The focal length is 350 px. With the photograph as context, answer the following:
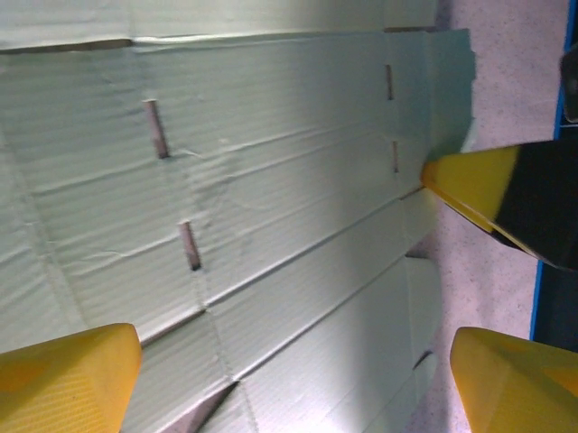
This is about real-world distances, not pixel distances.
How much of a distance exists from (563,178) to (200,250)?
0.155 metres

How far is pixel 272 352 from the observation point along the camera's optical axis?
17.4cm

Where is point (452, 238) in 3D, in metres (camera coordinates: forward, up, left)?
(0.295, -0.019, -0.138)

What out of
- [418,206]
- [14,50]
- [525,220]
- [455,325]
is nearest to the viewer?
[14,50]

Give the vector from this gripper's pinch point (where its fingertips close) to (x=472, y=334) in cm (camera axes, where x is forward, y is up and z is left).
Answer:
(-1.0, 0.6, -4.2)

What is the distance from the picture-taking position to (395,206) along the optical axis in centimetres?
23.1

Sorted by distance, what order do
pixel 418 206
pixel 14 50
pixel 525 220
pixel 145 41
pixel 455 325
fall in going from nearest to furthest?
1. pixel 14 50
2. pixel 145 41
3. pixel 525 220
4. pixel 418 206
5. pixel 455 325

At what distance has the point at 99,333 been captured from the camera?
3.25 inches

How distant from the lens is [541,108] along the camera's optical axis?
41.4cm

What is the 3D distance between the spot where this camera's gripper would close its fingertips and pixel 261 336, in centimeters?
8.0

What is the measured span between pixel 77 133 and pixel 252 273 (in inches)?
3.49

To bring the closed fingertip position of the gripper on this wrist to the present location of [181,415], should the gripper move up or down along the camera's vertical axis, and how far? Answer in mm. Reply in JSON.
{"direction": "down", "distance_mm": 49}

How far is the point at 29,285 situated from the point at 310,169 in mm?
122

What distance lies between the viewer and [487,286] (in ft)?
1.200

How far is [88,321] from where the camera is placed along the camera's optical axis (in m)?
0.117

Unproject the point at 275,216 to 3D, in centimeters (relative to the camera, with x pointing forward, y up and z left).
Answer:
(16.5, 0.0, 0.6)

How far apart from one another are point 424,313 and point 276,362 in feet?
0.499

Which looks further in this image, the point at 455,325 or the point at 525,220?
the point at 455,325

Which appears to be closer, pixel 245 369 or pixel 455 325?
pixel 245 369

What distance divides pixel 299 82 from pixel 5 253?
5.15 inches

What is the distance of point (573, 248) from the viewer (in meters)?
0.148

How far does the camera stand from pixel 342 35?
0.589 feet

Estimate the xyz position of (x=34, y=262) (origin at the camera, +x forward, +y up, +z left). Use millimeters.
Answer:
(105, -14, 77)

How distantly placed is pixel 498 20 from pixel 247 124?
285 mm

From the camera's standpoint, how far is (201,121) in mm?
135

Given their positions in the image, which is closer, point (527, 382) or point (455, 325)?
point (527, 382)

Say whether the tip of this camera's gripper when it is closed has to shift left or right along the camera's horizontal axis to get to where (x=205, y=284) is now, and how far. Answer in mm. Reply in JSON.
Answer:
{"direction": "left", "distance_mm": 36}
